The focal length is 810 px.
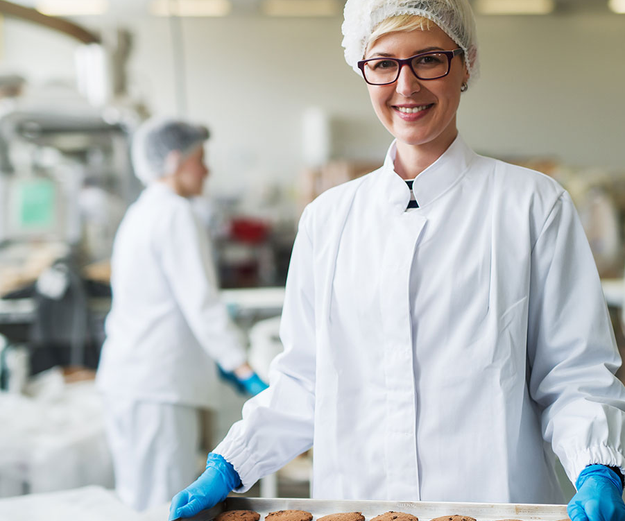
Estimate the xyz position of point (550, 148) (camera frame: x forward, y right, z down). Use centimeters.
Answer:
(1058, 313, -148)

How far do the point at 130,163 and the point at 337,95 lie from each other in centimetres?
652

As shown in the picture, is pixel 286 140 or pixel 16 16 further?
pixel 286 140

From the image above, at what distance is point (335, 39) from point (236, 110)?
5.33ft

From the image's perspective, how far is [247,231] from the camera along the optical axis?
9.47m

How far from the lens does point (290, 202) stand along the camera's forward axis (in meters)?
10.6

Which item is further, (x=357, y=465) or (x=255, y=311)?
(x=255, y=311)

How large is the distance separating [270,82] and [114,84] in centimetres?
667

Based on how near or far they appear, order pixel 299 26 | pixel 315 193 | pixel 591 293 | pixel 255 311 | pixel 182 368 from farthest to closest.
pixel 299 26 → pixel 315 193 → pixel 255 311 → pixel 182 368 → pixel 591 293

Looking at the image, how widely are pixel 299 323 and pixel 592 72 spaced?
1025 cm

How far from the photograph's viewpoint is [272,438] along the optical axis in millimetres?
1275

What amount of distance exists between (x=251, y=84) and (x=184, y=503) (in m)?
9.95

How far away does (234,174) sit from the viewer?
419 inches

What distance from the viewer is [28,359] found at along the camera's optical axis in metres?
3.86

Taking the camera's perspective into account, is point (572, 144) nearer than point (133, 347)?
No

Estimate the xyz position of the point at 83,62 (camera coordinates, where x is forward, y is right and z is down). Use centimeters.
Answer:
(427, -117, -101)

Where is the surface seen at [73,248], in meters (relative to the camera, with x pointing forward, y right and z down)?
(4.74, -1.37, -0.07)

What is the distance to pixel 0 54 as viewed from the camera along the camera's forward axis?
10.3 meters

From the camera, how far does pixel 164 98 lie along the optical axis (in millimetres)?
10504

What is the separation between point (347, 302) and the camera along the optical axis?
1217 millimetres

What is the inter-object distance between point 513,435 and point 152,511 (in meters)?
0.96

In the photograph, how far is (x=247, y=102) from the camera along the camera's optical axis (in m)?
10.7

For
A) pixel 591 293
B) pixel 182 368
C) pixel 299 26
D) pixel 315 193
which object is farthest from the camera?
pixel 299 26
